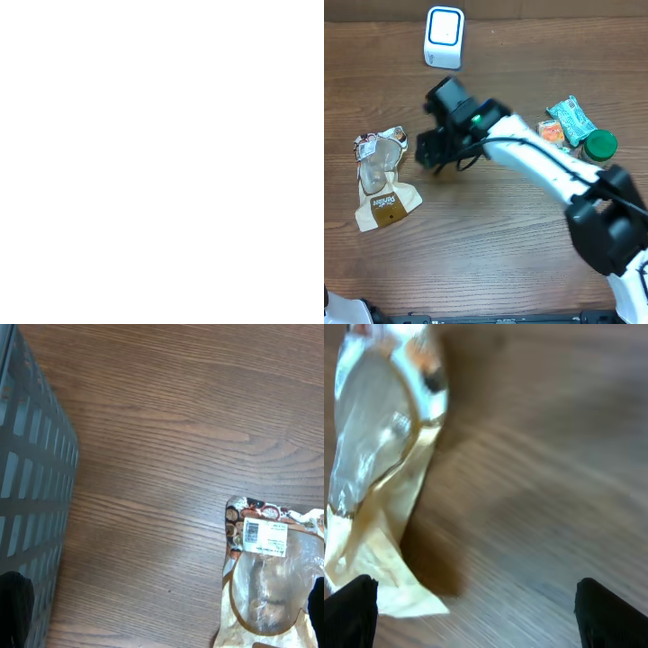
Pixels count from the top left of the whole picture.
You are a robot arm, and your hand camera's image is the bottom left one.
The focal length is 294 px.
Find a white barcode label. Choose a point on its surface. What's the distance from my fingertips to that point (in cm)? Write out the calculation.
Where the fingertips would meet: at (165, 590), depth ≈ 9.5 cm
White barcode label: at (264, 534), depth ≈ 33.8 cm
Forward = object depth − fingertip depth = 33.8 − 9.5 = 24.3 cm
Right of the fingertips ≈ 11.2 cm
Down from the fingertips ≈ 2.1 cm
Distance = √(forward² + right² + down²) = √(24.3² + 11.2² + 2.1²) = 26.8 cm
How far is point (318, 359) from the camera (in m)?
0.39
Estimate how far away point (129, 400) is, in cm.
38.4
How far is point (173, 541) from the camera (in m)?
0.37
